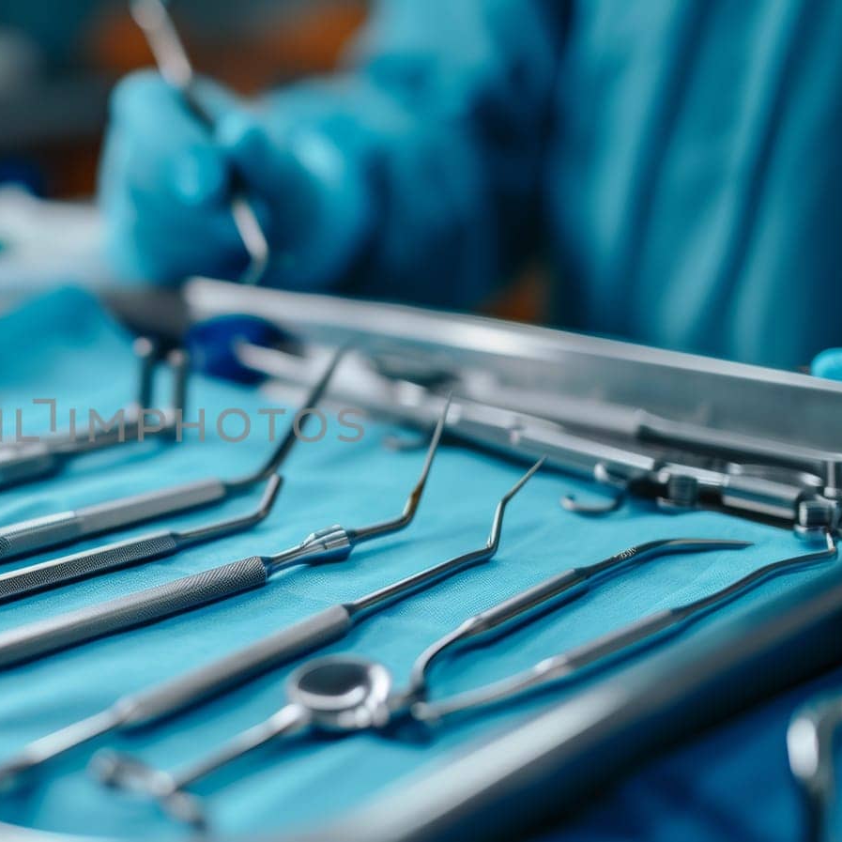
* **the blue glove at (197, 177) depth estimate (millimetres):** 717
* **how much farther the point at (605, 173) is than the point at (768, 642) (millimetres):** 434
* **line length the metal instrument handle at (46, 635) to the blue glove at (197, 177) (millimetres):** 321
